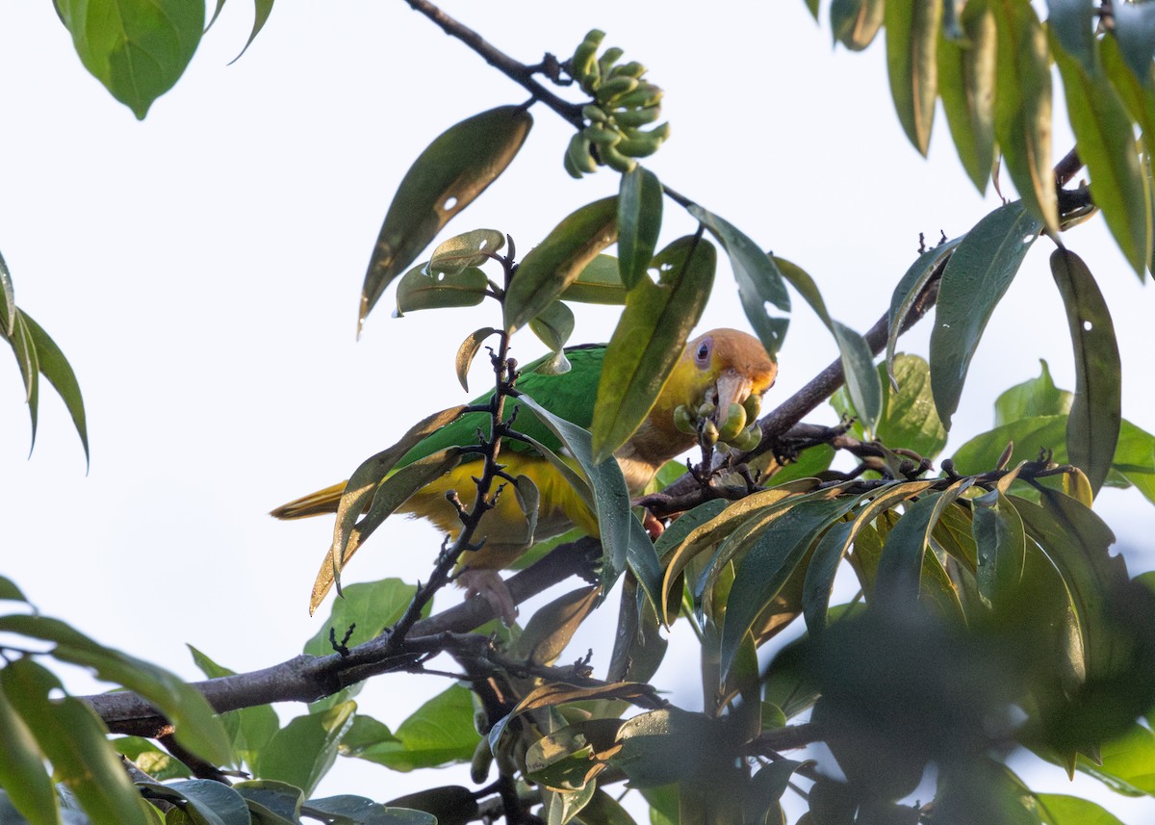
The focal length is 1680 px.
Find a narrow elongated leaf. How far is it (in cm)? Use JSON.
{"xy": [1090, 370], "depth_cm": 78.2}
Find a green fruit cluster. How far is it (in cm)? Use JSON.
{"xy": [612, 111], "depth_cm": 65.4}
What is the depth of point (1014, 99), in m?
0.628
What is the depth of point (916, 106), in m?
0.625
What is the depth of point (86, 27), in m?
0.752
